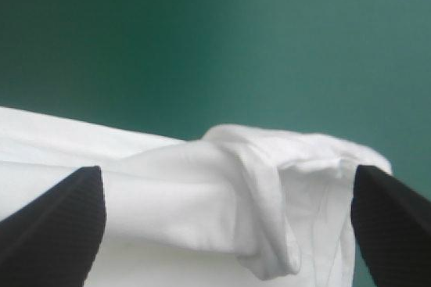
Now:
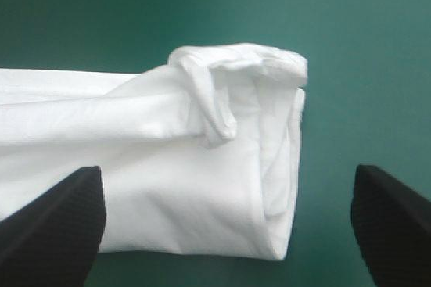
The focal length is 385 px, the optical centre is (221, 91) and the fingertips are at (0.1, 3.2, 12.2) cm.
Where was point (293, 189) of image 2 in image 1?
out of view
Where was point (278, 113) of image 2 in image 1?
[330, 218]
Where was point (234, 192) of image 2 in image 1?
out of view
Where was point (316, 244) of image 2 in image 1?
out of view
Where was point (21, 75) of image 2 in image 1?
[9, 116]
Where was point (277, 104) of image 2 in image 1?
[329, 205]
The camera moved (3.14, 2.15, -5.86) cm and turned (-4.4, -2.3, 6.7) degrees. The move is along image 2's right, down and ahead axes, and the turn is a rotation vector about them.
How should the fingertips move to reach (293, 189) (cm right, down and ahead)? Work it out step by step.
In image 1: out of view, so can't triangulate
Depth ~ 25.2 cm
Right of the camera = (x - centre x) * depth / focal length = (293 - 221) * 25.2 / 385 = 4.7 cm
Down from the camera = (y - centre y) * depth / focal length = (189 - 91) * 25.2 / 385 = 6.4 cm
Offset = (right, down, depth) - fingertips = (4.7, 6.4, 25.2) - (0.1, 3.2, 12.2) = (4.6, 3.2, 13.0) cm
Between the fingers? no
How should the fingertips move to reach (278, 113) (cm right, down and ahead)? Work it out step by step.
In image 1: (330, 218)
Lens distortion: small
With the camera's turn undone = (330, 218) rotated by (4.4, 2.3, -6.7) degrees = (357, 173)
Disparity in x = 357 - 278 = 79 px
Pixels from centre = 357 - 221 = 136 px
Depth = (focal length * move right - pixels from centre * move ahead) / disparity = (385 * 3.14 - 136 * (-5.86)) / 79 = (1208.9 - (-796.96)) / 79 = 2005.86 / 79 = 25.4 cm
Right of the camera = (x - centre x) * depth / focal length = (278 - 221) * 25.4 / 385 = 3.8 cm
Down from the camera = (y - centre y) * depth / focal length = (113 - 91) * 25.4 / 385 = 1.5 cm
Offset = (right, down, depth) - fingertips = (3.8, 1.5, 25.4) - (0.1, 3.2, 12.2) = (3.7, -1.7, 13.2) cm
Between the fingers? no
